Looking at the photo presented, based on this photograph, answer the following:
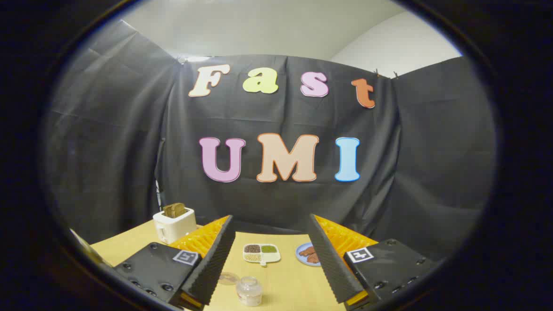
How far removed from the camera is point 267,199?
2.782 ft

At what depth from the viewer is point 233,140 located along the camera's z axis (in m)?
0.879

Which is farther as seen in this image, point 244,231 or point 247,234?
point 244,231

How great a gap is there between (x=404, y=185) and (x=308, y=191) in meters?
0.620

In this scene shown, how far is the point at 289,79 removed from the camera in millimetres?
921

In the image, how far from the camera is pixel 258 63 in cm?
94.1

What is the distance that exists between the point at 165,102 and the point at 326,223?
1289 mm

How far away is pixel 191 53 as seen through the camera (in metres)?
0.950

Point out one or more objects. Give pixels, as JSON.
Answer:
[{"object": "small clear container", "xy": [249, 290]}, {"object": "wooden table", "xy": [295, 288]}, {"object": "thin clear round disc", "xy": [228, 278]}]

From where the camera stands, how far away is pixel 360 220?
0.784 meters

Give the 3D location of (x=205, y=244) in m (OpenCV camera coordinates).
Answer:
(-0.051, 0.073, 0.084)

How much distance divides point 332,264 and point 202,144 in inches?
38.31

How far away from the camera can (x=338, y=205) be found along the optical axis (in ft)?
2.676

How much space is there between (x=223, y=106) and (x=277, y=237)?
932mm

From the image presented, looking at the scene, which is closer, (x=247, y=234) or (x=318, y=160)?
(x=247, y=234)

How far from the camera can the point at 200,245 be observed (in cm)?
8.2

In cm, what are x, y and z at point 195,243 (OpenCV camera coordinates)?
(-5.9, 7.3, 8.2)

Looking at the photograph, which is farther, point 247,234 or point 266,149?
point 266,149
